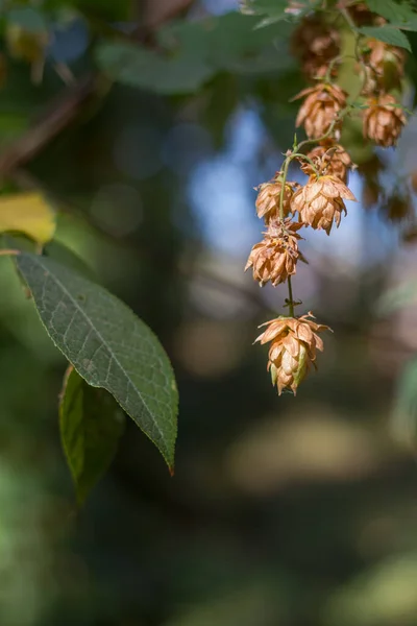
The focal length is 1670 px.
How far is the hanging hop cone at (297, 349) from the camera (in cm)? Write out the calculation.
Endpoints: (294, 317), (294, 394)
Real size ≈ 3.2 cm
Apparent size = 394 - 317 = 77 px
Distance = focal length * real size / apparent size = 1670 * 3.2 / 77 = 69.4 cm
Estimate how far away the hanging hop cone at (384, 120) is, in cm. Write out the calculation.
Endpoints: (384, 93), (384, 147)
Real size ≈ 2.3 cm
Apparent size = 147 - 93 = 54 px
Distance = focal length * real size / apparent size = 1670 * 2.3 / 54 = 71.1 cm
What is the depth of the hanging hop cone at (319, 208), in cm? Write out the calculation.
Endpoints: (338, 178), (304, 226)
Real size ≈ 2.3 cm
Apparent size = sqrt((338 - 304)^2 + (226 - 178)^2) = 59 px
Distance = focal length * real size / apparent size = 1670 * 2.3 / 59 = 65.1 cm
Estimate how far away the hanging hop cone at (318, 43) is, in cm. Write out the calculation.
Endpoints: (315, 15), (315, 78)
Real size ≈ 2.8 cm
Apparent size = 78 - 15 = 63 px
Distance = focal length * real size / apparent size = 1670 * 2.8 / 63 = 74.2 cm
